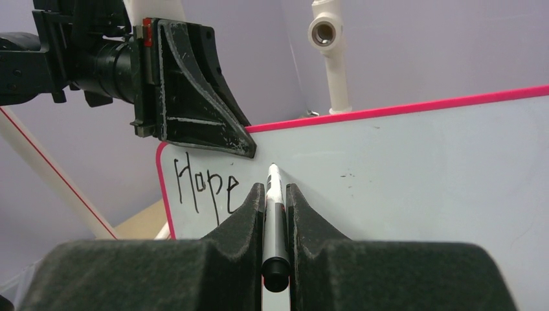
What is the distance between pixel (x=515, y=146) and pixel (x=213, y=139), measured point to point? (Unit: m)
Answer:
Just about 0.214 m.
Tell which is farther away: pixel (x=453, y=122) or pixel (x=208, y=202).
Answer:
Farther: pixel (x=208, y=202)
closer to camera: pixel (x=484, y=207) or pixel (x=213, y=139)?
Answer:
Should be pixel (x=484, y=207).
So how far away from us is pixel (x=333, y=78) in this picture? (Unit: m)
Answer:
0.380 m or so.
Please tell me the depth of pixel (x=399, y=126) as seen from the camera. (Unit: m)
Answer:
0.194 m or so.
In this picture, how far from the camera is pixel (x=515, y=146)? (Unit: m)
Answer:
The depth is 0.168 m.
